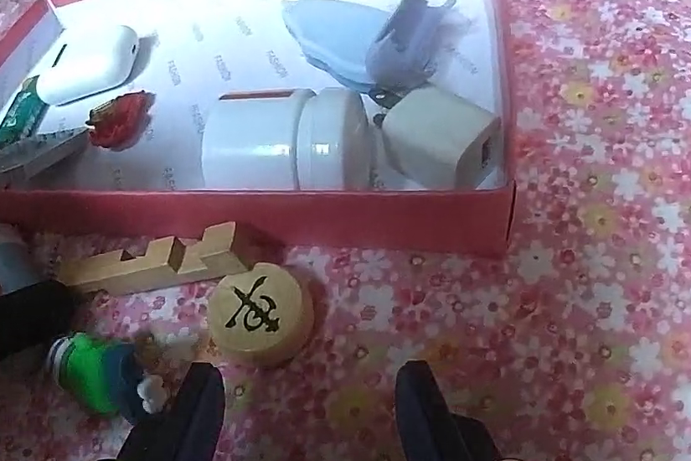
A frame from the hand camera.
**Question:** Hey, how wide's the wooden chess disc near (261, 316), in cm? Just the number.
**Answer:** 3.1

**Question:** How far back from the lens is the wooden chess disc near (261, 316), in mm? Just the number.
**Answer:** 142

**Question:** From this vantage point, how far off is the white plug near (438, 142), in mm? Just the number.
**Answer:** 144

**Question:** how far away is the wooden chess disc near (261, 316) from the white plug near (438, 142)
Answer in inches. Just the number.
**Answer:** 2.8

